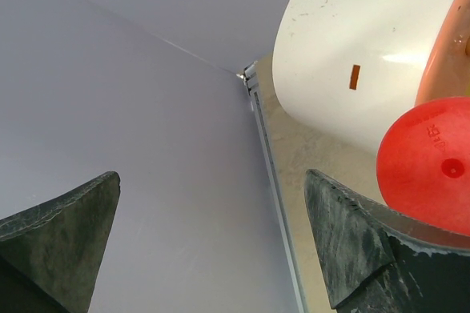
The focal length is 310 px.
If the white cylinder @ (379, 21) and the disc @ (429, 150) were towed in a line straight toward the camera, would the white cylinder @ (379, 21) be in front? no
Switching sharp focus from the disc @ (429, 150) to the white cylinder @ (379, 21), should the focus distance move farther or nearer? farther
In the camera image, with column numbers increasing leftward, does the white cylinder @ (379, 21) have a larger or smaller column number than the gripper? smaller
